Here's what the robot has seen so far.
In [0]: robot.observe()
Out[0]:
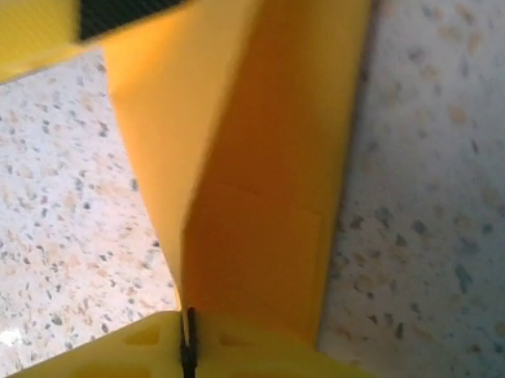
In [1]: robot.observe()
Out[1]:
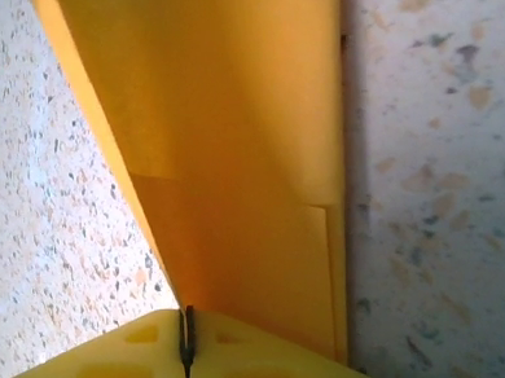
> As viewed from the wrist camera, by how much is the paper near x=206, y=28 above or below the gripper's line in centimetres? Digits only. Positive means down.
-5.3
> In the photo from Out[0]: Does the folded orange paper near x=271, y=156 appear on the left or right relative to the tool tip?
right
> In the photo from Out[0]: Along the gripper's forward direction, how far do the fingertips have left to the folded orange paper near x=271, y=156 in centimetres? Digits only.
2.1
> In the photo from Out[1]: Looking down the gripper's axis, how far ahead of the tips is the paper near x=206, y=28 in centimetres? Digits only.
1.4
